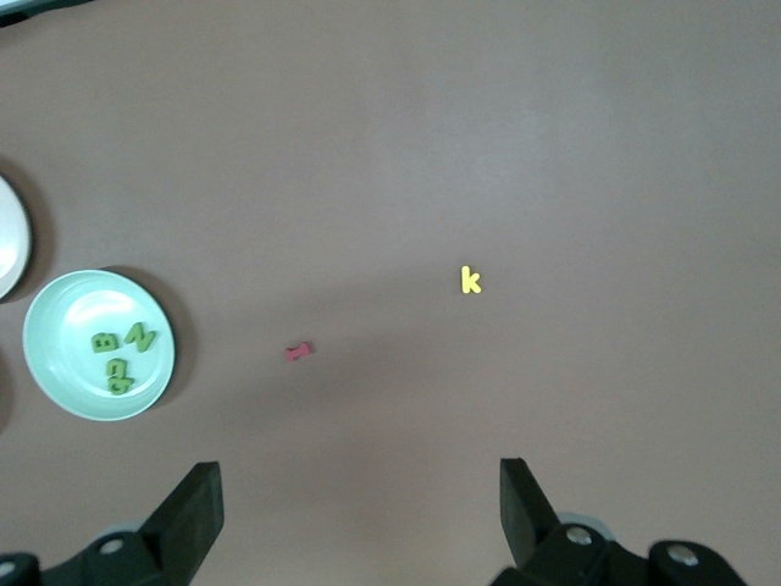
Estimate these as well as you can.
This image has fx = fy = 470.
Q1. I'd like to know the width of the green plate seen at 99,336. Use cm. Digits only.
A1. 20

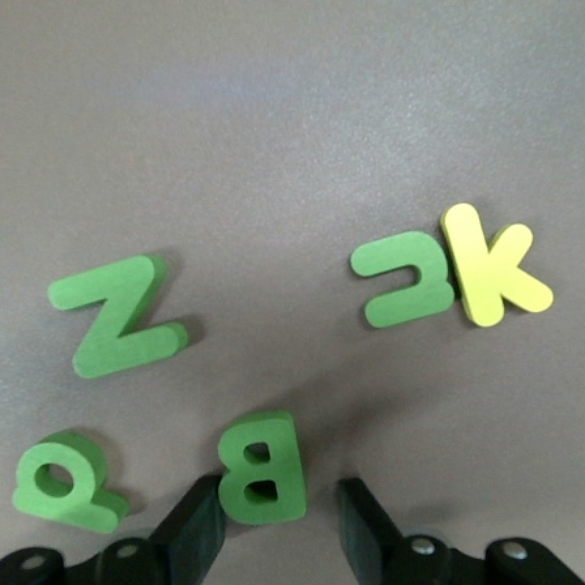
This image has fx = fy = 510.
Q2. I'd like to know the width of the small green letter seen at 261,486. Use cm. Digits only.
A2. 2

